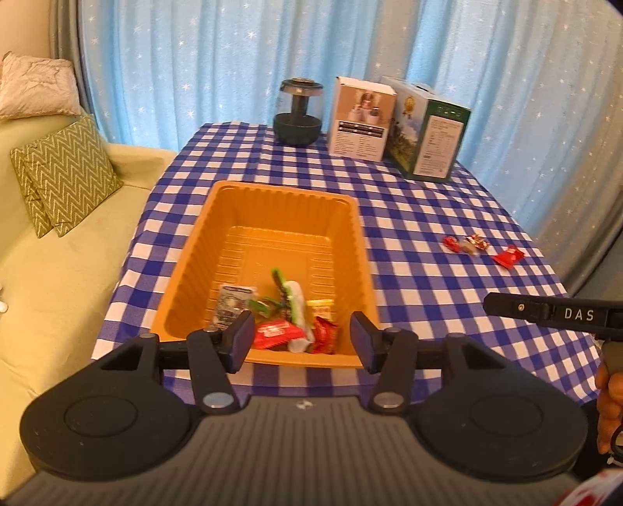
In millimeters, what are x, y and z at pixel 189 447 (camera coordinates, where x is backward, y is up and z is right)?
(-43, -39, -22)

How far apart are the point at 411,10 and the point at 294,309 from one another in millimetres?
844

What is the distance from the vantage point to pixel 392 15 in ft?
1.950

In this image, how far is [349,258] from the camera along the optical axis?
0.367 metres

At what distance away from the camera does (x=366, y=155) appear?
0.688 m

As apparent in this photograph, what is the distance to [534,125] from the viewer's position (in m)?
0.716

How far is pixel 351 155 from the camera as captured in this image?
689mm

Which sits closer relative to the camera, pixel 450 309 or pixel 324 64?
pixel 450 309

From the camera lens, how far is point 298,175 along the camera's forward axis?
591mm

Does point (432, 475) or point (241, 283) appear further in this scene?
point (241, 283)

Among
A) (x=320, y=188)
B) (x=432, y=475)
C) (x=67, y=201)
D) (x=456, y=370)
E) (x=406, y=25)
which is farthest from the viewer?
(x=67, y=201)

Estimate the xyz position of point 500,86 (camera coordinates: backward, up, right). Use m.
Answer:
(-0.703, 0.543, 0.670)

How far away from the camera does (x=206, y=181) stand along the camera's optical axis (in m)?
0.530

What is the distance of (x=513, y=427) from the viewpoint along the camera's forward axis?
4.1cm

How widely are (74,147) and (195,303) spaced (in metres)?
1.025

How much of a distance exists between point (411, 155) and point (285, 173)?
293 mm

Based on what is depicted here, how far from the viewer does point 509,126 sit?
0.766m

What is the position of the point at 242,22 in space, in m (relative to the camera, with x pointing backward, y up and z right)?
(-0.742, 0.747, -0.203)

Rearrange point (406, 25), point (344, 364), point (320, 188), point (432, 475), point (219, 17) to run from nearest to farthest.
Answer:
point (432, 475), point (344, 364), point (320, 188), point (406, 25), point (219, 17)

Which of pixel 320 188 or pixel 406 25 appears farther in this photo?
pixel 406 25

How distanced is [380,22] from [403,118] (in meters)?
0.330

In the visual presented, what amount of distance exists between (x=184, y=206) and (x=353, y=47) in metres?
0.774

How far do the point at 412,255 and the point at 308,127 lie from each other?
0.411 meters
